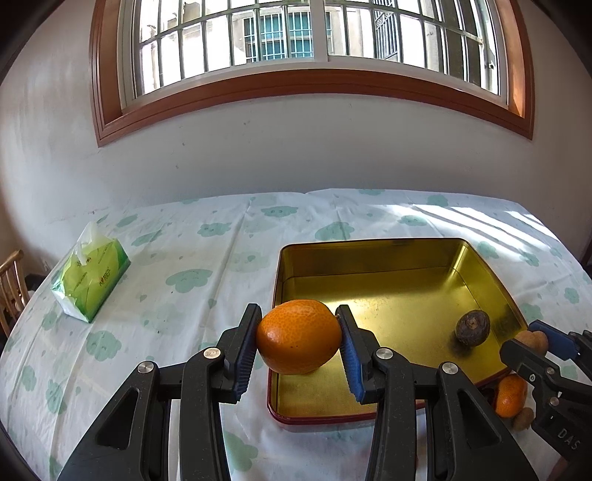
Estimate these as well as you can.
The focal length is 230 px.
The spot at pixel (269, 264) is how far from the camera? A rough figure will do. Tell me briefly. About 12 inches.
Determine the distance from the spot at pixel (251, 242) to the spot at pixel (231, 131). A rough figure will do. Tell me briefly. I'd say 14 inches.
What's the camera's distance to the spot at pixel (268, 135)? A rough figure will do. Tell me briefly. Close to 21 inches.
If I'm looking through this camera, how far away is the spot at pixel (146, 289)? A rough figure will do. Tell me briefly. I'd say 10 inches.
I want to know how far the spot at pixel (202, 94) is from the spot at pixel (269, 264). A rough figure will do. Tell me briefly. approx 19 inches
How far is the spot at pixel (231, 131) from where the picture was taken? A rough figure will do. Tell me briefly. The depth is 20 inches.
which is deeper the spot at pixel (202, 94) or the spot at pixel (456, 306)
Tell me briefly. The spot at pixel (202, 94) sits farther back.
